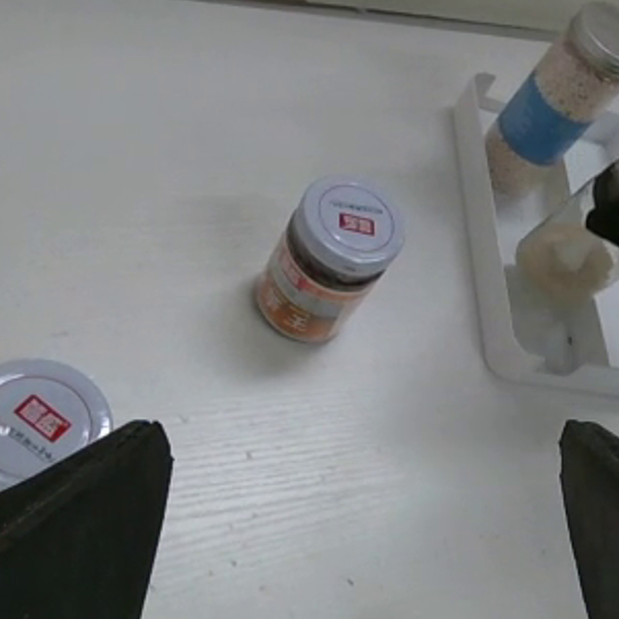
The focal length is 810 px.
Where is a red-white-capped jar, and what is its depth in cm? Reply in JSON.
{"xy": [340, 243], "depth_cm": 42.8}
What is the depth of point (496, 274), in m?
0.56
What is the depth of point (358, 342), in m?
0.52
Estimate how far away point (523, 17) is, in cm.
78.4
